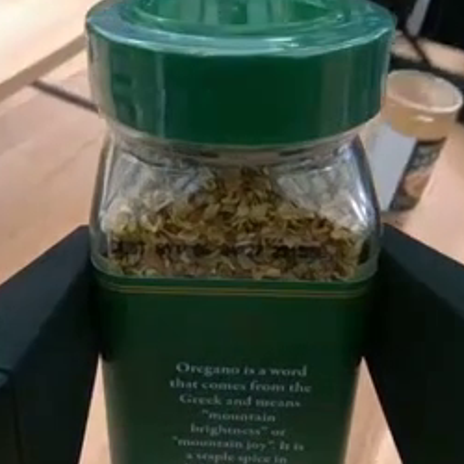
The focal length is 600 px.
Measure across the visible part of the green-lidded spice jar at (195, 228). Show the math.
True size ≈ 4.0 cm
Edges: (90, 228), (379, 228)
Size in the image = 379 − 90 = 289 px
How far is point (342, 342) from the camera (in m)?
0.08
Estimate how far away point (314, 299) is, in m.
0.08
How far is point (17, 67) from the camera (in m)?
0.35
